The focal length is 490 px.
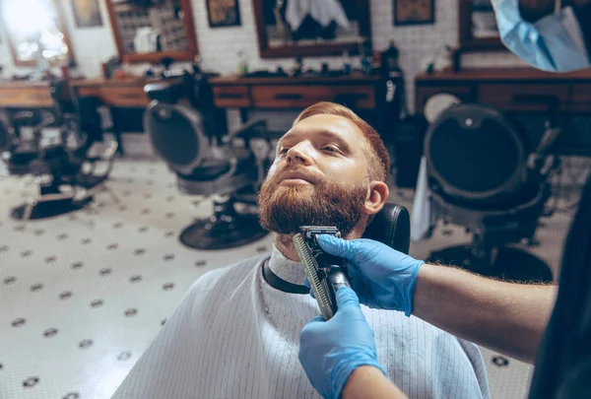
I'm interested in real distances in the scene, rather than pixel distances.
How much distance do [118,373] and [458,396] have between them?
5.37ft

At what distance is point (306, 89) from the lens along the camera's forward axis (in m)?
3.90

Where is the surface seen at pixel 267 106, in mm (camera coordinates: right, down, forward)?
(-240, -792, 4215)

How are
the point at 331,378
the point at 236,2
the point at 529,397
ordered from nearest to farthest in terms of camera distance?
the point at 529,397 < the point at 331,378 < the point at 236,2

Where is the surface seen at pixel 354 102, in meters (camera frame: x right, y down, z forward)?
(0.44, -0.73, 3.73)

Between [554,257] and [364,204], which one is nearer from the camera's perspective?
[364,204]

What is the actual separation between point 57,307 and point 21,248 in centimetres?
109

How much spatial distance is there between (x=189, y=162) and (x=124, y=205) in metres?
1.45

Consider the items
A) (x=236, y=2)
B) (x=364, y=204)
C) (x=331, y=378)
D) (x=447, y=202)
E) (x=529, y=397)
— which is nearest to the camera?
(x=529, y=397)

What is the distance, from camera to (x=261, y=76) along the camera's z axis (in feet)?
13.7

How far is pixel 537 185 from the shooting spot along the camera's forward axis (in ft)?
7.75

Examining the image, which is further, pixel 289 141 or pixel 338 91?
pixel 338 91

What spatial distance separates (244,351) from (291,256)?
26cm

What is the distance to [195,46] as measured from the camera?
484 centimetres

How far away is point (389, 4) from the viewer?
12.7 ft

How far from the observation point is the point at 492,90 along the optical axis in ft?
10.4

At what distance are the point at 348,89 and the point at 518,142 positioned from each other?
1.85 meters

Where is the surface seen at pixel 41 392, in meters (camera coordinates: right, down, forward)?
(-1.10, 0.83, 2.13)

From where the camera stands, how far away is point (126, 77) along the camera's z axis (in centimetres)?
512

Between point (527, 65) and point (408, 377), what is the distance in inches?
122

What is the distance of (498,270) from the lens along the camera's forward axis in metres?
2.64

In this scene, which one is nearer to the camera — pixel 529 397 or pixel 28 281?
pixel 529 397

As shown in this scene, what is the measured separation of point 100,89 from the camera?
5.09 metres
